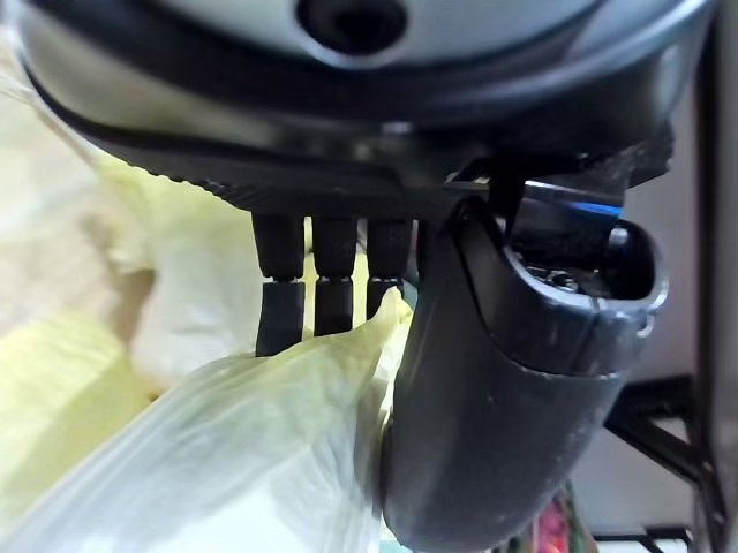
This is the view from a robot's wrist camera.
Out of the surface at (353, 72) and the surface at (412, 212), which one is the farther away?
a) the surface at (412, 212)
b) the surface at (353, 72)
a) the surface at (412, 212)
Out of the surface at (445, 533) and the surface at (315, 213), which one is the farther away?
a) the surface at (445, 533)
b) the surface at (315, 213)
b) the surface at (315, 213)
Out of the surface at (30, 461) and the surface at (404, 37), which one is the farther away?
a) the surface at (30, 461)
b) the surface at (404, 37)
a) the surface at (30, 461)
i need the depth for the surface at (231, 454)
a) 8 cm
b) 15 cm
c) 4 cm
a) 8 cm
